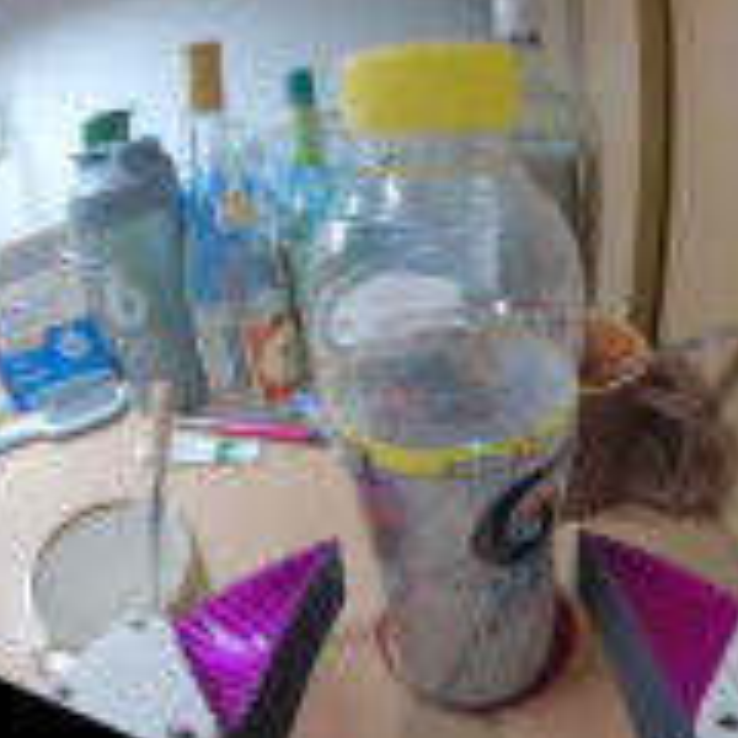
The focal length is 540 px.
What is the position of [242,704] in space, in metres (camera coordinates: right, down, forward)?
(-0.025, 0.058, 0.079)

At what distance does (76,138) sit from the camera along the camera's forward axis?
573mm

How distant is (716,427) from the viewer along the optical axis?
256mm

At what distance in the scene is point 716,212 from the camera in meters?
0.221

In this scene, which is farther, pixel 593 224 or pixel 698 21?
pixel 593 224

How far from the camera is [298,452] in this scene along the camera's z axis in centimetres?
38.2

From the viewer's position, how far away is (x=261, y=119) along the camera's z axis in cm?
58.4

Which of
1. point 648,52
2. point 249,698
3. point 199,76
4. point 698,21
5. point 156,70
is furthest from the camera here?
point 156,70

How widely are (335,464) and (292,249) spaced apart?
0.161m

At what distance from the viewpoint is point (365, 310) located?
0.334ft

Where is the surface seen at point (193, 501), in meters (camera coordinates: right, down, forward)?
(-0.122, 0.090, 0.346)

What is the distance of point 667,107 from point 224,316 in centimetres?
32.6

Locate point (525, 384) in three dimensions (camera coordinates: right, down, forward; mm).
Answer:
(31, 3, 105)

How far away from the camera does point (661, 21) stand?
8.44 inches

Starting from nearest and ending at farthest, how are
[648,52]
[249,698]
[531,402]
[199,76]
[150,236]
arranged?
[249,698] < [531,402] < [648,52] < [199,76] < [150,236]

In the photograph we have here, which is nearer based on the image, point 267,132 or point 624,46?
point 624,46

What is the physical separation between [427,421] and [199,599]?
159 millimetres

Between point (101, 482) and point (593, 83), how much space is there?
450 millimetres

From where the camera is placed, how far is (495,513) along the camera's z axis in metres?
0.121

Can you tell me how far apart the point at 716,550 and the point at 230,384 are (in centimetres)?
35.9

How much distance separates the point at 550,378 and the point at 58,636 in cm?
22.8

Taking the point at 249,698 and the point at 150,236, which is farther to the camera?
the point at 150,236

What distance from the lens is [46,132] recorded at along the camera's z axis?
563mm
